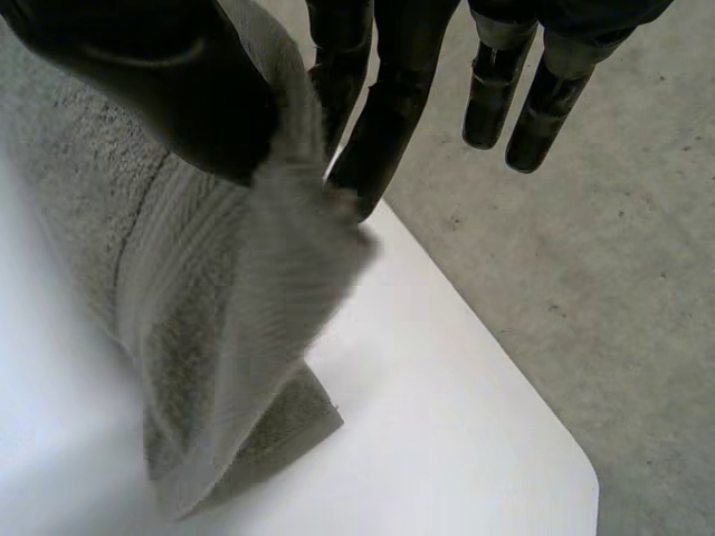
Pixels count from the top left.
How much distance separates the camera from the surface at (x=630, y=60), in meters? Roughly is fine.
0.57
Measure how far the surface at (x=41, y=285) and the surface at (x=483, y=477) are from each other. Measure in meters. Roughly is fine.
0.49
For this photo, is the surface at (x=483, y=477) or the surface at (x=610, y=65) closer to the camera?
surface at (x=483, y=477)
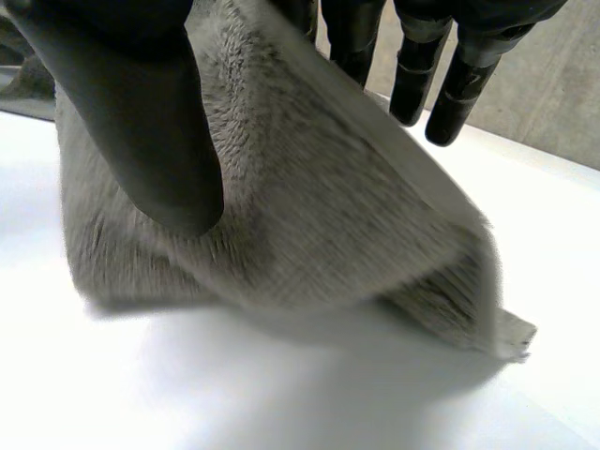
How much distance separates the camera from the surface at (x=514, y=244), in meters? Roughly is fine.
0.30
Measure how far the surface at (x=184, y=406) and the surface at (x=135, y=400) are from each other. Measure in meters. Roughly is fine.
0.02
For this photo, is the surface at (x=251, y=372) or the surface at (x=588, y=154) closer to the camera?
surface at (x=251, y=372)
